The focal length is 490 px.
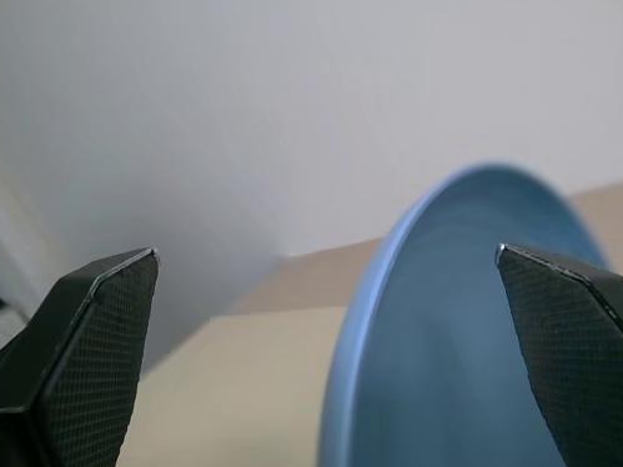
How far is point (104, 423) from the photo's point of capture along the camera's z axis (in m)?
0.071

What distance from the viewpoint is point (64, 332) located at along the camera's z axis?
6.3 centimetres

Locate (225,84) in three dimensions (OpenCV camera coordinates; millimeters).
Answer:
(-142, -245, 798)

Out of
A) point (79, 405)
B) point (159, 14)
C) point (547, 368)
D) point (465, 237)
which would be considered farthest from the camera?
point (159, 14)

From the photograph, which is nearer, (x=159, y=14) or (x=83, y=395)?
(x=83, y=395)

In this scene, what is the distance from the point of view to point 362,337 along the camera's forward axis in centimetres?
9.6

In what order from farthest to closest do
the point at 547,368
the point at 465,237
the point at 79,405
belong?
the point at 465,237
the point at 547,368
the point at 79,405

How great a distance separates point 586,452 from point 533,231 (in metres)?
0.101

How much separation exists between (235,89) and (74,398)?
30.68 inches

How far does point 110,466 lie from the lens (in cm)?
7.3

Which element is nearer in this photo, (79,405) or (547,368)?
(79,405)

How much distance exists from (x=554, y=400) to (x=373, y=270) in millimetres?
39

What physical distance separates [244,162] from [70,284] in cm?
79.7

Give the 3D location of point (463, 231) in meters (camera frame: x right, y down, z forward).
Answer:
(0.040, -0.001, 0.133)

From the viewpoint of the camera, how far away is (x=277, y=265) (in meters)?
0.935

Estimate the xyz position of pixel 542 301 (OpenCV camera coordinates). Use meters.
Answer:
(0.041, 0.012, 0.090)

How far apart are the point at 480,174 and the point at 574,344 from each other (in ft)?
0.232

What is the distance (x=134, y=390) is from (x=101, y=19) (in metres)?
0.946

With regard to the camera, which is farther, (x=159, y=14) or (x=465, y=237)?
(x=159, y=14)

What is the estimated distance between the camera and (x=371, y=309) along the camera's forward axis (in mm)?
99

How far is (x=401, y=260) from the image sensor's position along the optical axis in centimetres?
11.1

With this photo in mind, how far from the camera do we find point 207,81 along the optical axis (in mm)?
812

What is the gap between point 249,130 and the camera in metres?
0.815
